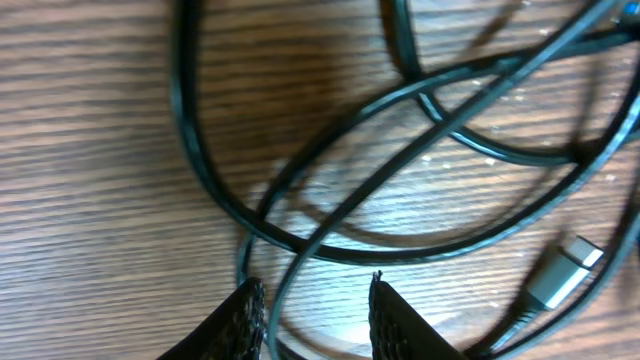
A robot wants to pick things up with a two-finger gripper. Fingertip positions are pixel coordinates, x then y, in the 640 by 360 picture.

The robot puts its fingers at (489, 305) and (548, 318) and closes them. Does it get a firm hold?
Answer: No

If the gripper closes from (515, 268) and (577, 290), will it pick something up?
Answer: Yes

